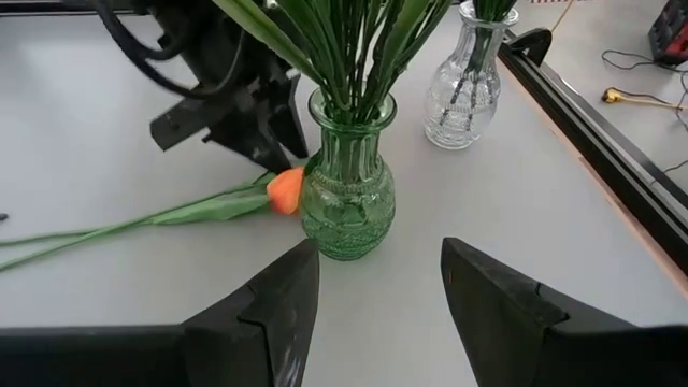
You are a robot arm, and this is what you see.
Taking point (362, 246) as the reference, how far behind it is point (656, 61) in depth?
A) 426.9 centimeters
B) 115.6 centimeters
C) 820.6 centimeters
D) 222.1 centimeters
D)
Estimate the camera's range to point (498, 148).
A) 38.4 centimeters
B) 24.7 centimeters
C) 93.0 centimeters
D) 59.8 centimeters
A)
Give the depth of point (44, 315) relative to the camera.
A) 15.4 centimeters
B) 9.7 centimeters
C) 24.5 centimeters
C)
Say how much deeper point (656, 171) sits than point (423, 300).
A) 149.0 centimeters
B) 231.8 centimeters
A)
the depth at point (339, 315)?
A) 47.6 centimeters
B) 7.3 centimeters
C) 25.5 centimeters
D) 13.7 centimeters
C)
